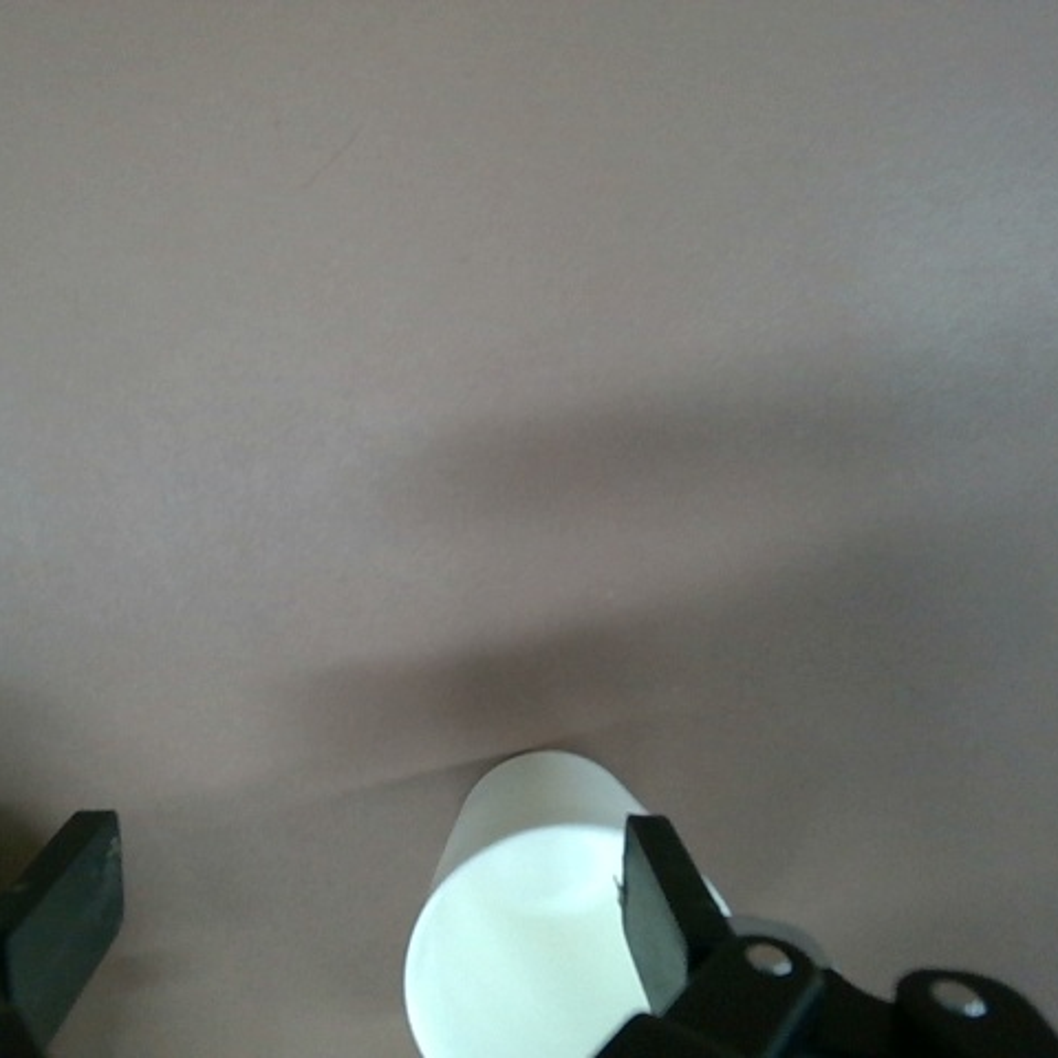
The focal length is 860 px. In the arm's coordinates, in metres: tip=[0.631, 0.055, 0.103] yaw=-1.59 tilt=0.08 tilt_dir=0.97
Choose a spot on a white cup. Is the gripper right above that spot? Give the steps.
White cup: at (567, 981)
Going straight down, the gripper lands at: (417, 718)
Error right in the picture ≈ 0.044 m
Error up in the picture ≈ -0.070 m
Picture right, in the arm's axes = (cos(yaw), sin(yaw)) = (cos(-1.59), sin(-1.59)) = (-0.019, -1.000)
Picture up, in the arm's axes = (-sin(yaw), cos(yaw)) = (1.000, -0.019)
Move = error right × picture right + error up × picture up = 0.044 × (-0.019, -1.000) + (-0.070) × (1.000, -0.019) = (-0.071, -0.043) m
New position = tip + move = (0.631, 0.055) + (-0.071, -0.043) = (0.560, 0.012) m
Length of the move = √((-0.071)² + (-0.043)²) = 0.083 m
Lined up (within 0.02 m)? 0.083 ≥ 0.02, so no
